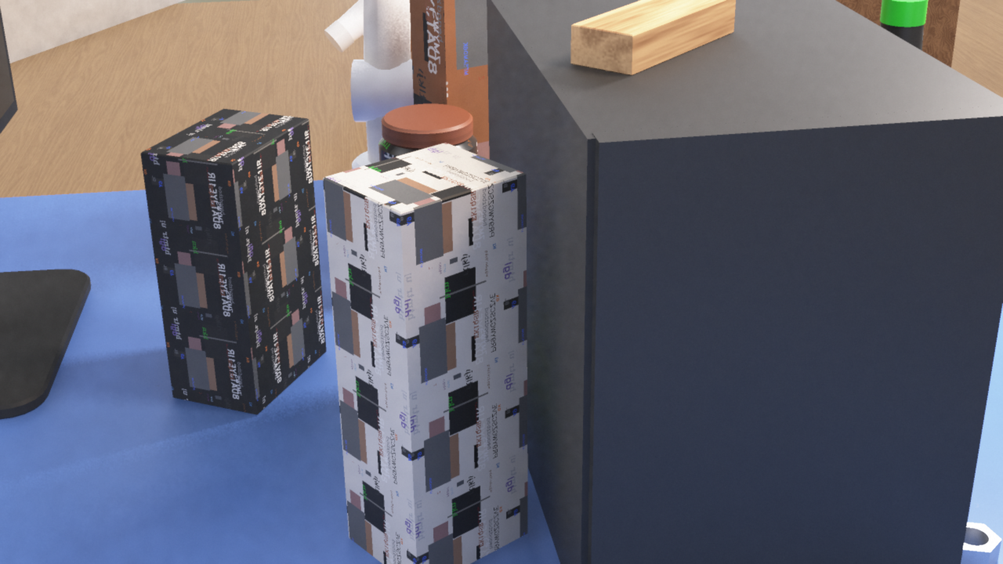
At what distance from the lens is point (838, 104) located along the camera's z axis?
1.999ft

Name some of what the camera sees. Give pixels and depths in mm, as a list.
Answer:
- box (237,257): 821 mm

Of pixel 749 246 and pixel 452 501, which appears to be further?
pixel 452 501

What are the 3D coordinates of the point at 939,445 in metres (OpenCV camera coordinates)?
(0.216, 0.080, 0.660)

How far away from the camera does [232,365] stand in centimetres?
85.8

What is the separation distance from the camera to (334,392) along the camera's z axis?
89.4cm

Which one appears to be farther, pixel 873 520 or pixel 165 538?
pixel 165 538

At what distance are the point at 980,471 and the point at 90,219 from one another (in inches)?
30.25

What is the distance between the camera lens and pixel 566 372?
0.661 meters

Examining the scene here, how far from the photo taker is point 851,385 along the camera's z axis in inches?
25.05

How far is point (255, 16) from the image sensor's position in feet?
16.376

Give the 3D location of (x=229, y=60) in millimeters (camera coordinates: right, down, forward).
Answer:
(-899, -733, 4435)

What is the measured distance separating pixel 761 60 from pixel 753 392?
0.171 meters

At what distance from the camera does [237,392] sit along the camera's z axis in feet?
2.840

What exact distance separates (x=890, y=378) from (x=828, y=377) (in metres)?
0.032

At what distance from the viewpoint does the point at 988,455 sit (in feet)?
2.670

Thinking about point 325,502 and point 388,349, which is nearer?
point 388,349

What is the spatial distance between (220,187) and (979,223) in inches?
17.06
